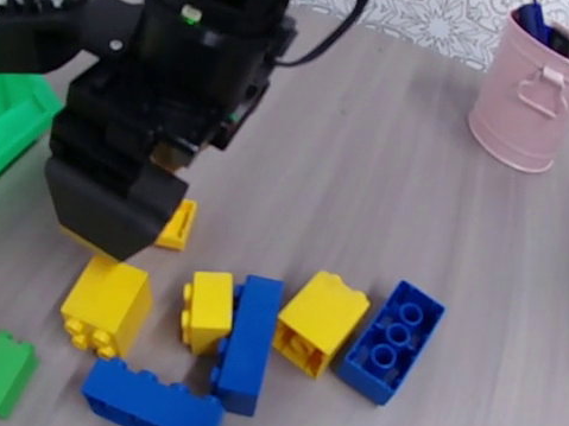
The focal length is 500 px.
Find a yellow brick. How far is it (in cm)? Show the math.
Position in the image: (320, 318)
Edges: (289, 360), (343, 283)
Size in the image = √((343 − 289)² + (360 − 283)²) = 94 px
Real size ≈ 4.9 cm
Depth = focal length × real size ÷ size in the image = 500 × 4.9 ÷ 94 = 26.1 cm
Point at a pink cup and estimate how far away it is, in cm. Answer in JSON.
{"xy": [535, 89], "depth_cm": 30.7}
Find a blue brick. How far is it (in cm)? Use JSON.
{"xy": [386, 350], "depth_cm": 24.2}
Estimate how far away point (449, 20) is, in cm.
50.2
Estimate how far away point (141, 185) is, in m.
0.204
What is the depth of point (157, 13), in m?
0.173
